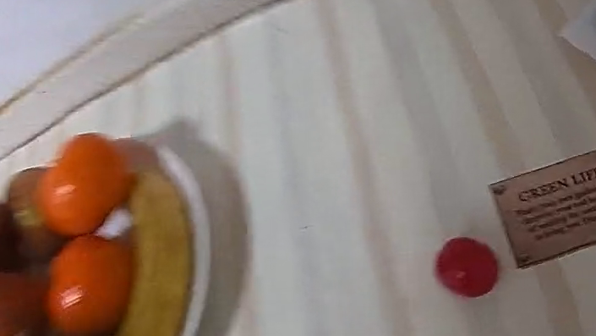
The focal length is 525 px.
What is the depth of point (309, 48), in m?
0.35
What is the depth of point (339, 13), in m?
0.35
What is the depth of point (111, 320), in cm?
27.4
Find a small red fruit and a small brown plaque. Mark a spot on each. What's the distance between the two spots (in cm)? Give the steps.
Small red fruit: pixel (467, 266), depth ~ 23.9 cm
Small brown plaque: pixel (570, 216), depth ~ 25.1 cm
Gap in the image plane ~ 6.2 cm
Depth gap = 25.1 - 23.9 = 1.2 cm
Distance = sqrt(gap in the image plane**2 + depth gap**2) = sqrt(6.2**2 + 1.2**2) = 6.3 cm
